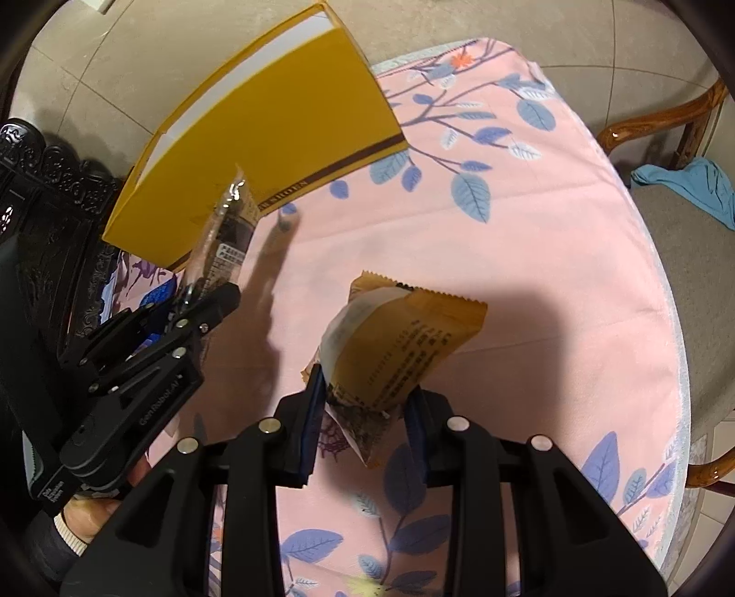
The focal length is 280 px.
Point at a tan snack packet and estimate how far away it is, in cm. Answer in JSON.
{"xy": [404, 349], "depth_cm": 8.6}
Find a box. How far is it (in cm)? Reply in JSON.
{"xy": [276, 133], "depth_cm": 17.1}
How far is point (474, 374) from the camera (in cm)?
13.9
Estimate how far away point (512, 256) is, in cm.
14.7
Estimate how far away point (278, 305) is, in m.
0.211
